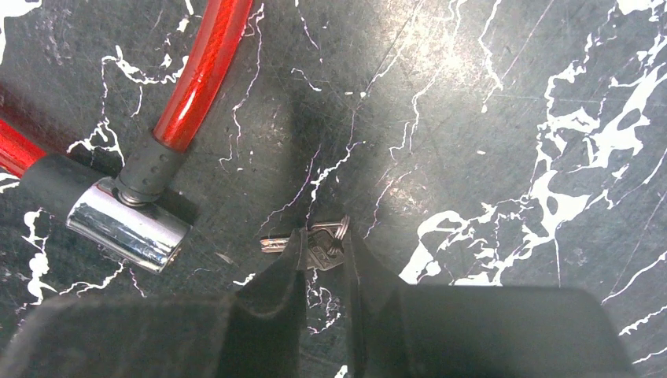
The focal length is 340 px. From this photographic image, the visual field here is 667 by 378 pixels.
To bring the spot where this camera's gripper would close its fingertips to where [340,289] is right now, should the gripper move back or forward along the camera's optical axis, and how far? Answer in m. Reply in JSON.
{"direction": "forward", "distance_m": 0.021}

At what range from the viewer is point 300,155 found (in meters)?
0.141

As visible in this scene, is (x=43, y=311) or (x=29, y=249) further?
(x=29, y=249)

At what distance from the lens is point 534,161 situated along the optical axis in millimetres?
141

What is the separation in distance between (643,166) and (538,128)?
0.165 feet

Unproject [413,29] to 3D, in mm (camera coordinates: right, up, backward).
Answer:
(28, 58, -121)

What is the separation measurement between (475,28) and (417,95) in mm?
30

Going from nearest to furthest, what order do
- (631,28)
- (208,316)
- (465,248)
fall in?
1. (208,316)
2. (631,28)
3. (465,248)

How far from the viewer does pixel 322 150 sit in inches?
5.52

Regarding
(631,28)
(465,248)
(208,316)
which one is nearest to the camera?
(208,316)

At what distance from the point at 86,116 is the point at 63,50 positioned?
25 millimetres

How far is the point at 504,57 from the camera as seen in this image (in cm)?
12.5

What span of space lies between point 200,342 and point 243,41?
0.117 m

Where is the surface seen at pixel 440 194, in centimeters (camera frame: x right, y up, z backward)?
(4.6, -0.1, -14.8)

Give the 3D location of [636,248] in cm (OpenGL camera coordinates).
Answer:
(14.2, -2.6, -15.8)

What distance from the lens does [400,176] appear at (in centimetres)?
14.5

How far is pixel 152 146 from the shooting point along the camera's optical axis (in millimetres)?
125

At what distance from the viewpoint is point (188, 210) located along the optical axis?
6.01 inches

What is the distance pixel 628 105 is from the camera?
0.131 metres

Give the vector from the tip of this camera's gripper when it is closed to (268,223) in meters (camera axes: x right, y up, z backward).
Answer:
(-0.022, 0.004, -0.005)

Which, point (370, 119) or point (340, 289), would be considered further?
point (340, 289)

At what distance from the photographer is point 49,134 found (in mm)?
139

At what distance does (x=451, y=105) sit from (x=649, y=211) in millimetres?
105

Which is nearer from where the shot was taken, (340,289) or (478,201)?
(478,201)

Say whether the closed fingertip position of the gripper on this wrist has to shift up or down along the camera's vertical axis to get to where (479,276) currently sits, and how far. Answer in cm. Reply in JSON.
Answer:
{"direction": "down", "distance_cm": 2.3}

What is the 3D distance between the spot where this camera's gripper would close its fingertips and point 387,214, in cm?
3.3

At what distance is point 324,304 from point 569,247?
12.0cm
